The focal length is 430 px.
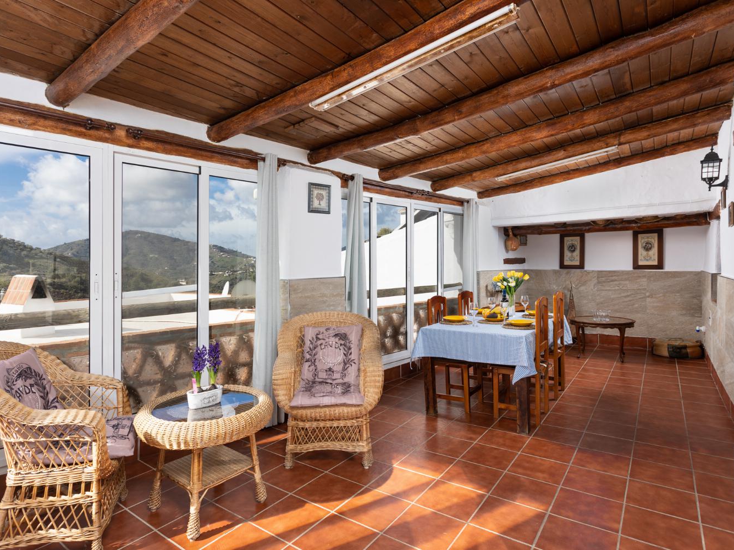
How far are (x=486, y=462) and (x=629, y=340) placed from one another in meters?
5.16

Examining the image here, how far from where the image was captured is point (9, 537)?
2095 mm

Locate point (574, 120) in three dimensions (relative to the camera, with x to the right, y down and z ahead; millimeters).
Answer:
(1792, -1334, 3705)

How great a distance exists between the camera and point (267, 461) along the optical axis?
3112 millimetres

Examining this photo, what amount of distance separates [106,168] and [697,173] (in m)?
6.26

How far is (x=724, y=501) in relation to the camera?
2.47m

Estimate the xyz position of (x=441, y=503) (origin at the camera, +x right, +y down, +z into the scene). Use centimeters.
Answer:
(43, 133, 252)

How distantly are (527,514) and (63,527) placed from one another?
243cm

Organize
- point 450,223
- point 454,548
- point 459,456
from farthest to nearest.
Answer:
point 450,223 → point 459,456 → point 454,548

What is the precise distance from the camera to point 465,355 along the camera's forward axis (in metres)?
3.75

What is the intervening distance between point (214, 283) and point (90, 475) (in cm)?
173

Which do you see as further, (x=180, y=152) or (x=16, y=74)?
(x=180, y=152)

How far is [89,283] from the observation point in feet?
9.57

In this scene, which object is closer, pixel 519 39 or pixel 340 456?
pixel 519 39

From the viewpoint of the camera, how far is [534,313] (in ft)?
14.6

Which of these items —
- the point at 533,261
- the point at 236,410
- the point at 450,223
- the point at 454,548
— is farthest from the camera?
the point at 533,261

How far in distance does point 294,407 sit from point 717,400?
164 inches

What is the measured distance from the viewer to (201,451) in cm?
240

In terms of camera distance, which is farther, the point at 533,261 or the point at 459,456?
the point at 533,261

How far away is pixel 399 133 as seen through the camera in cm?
360

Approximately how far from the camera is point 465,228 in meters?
6.45

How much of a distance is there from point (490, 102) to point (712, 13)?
4.10 feet

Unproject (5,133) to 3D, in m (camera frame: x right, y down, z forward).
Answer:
(-2.14, -0.83, 2.61)
